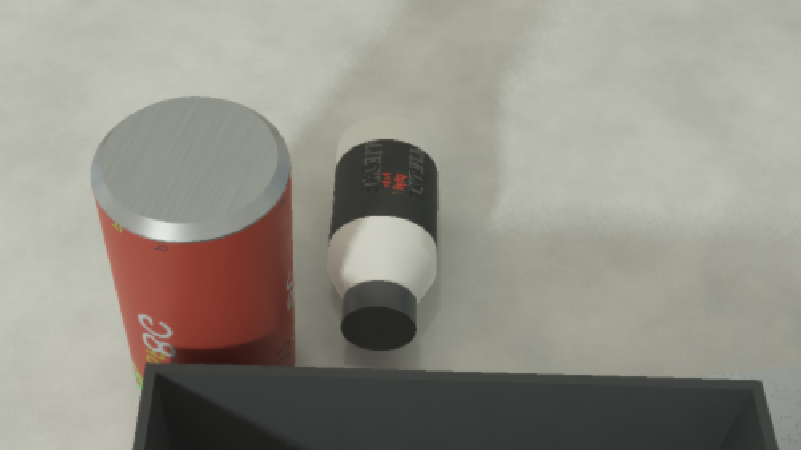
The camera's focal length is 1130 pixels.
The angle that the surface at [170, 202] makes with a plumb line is 90 deg.
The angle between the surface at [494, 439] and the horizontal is 90 deg.
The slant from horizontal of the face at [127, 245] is 90 deg.
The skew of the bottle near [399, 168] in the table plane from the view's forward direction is 2 deg.
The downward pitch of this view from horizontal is 49 deg.
